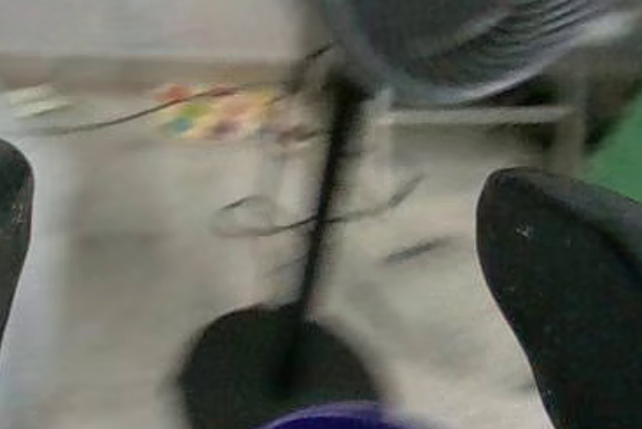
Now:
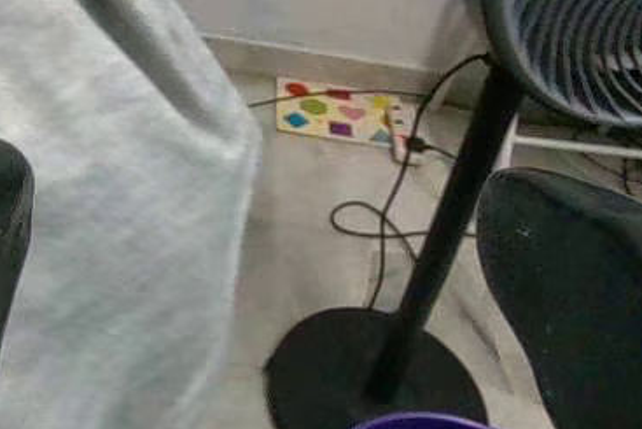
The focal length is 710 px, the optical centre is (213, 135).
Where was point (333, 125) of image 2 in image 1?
[218, 124]
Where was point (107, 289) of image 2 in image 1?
out of view
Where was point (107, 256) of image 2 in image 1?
out of view
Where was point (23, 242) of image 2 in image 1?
on the gripper
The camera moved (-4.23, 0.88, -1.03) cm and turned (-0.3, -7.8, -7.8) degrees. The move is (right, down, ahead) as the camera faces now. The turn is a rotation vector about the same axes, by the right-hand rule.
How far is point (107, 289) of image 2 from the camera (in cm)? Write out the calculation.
Match in image 1: out of view, so can't triangulate
Depth by eye ≈ 17.2 cm
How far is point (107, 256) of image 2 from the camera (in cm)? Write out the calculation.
Match in image 1: out of view, so can't triangulate
Depth by eye ≈ 17.1 cm
